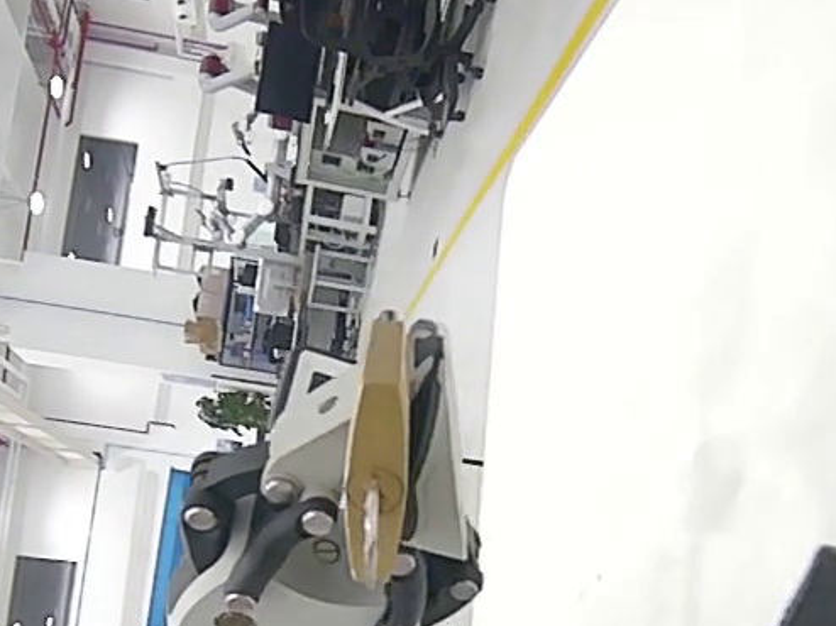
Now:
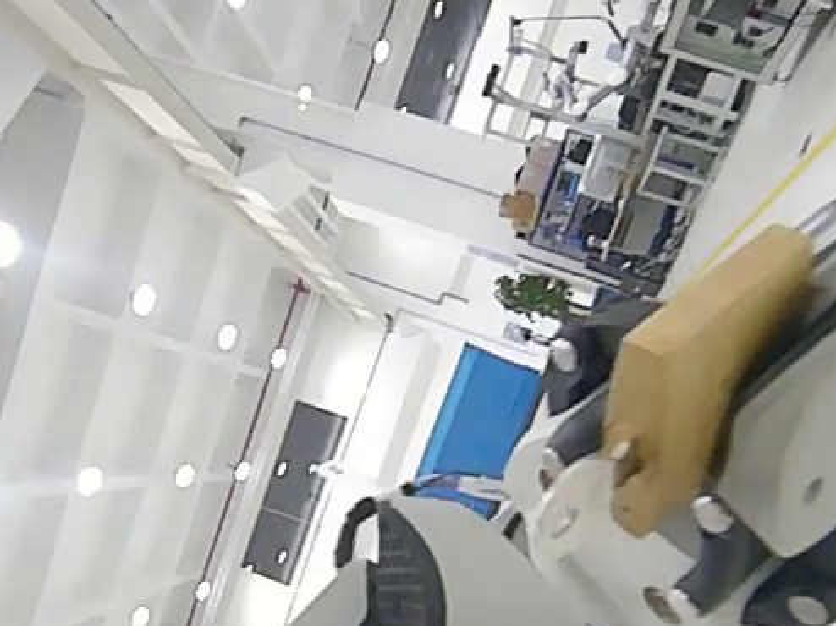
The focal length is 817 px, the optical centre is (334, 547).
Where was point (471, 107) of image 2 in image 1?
[137, 247]
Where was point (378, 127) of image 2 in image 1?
[46, 275]
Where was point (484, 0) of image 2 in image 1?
[130, 149]
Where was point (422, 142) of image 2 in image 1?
[95, 284]
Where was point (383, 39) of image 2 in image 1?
[36, 192]
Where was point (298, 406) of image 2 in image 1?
[20, 561]
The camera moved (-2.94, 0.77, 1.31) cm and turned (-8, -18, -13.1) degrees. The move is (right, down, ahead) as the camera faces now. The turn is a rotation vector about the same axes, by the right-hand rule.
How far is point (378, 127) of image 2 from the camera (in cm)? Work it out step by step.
Same point in image 1: (46, 275)
Lens distortion: small
Without the rotation = (46, 275) rotated by (8, 18, 13.1) degrees = (385, 127)
Shift in x = 385 - 378 = 7 px, too small to triangulate
Estimated depth ≈ 482.6 cm
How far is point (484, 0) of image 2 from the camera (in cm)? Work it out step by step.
Same point in image 1: (130, 149)
Lens distortion: too large to triangulate
Estimated depth ≈ 600.5 cm
